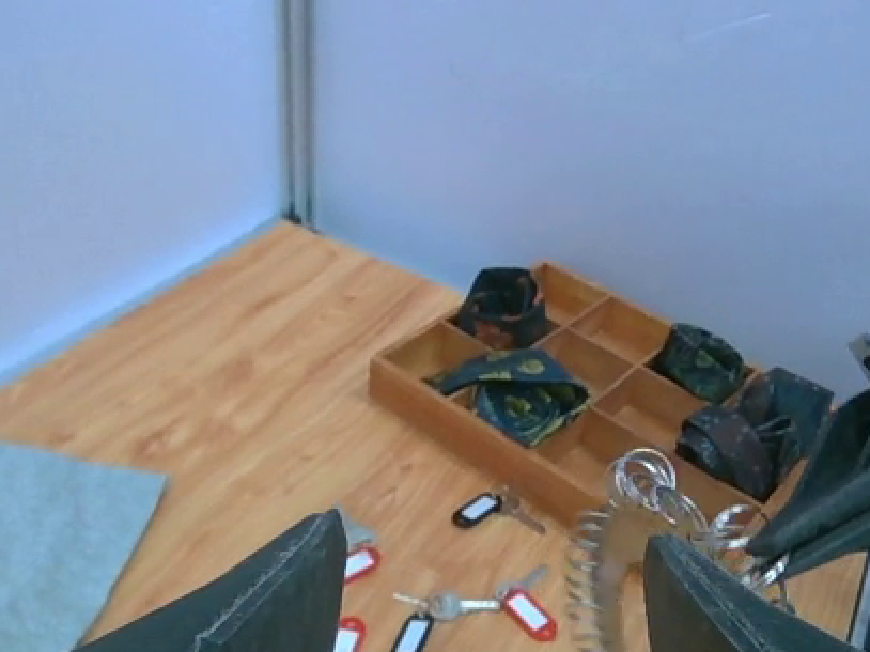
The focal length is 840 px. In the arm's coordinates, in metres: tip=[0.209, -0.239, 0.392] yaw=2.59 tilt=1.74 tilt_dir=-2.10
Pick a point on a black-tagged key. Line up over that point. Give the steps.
Black-tagged key: pixel (409, 642)
Where the gripper would land: below the picture
Gap right in the picture ≈ -0.022 m
Gap up in the picture ≈ 0.239 m
Picture right, in the arm's axes = (cos(yaw), sin(yaw)) = (cos(2.59), sin(2.59)) = (-0.852, 0.524)
Picture up, in the arm's axes = (-sin(yaw), cos(yaw)) = (-0.524, -0.852)
Move = gap right × picture right + gap up × picture up = -0.022 × (-0.852, 0.524) + 0.239 × (-0.524, -0.852) = (-0.106, -0.215) m
Target = tip + move = (0.209, -0.239) + (-0.106, -0.215) = (0.103, -0.454) m
Length of the move = √((-0.106)² + (-0.215)²) = 0.240 m
Already lined up (within 0.02 m)? 0.240 ≥ 0.02, so no
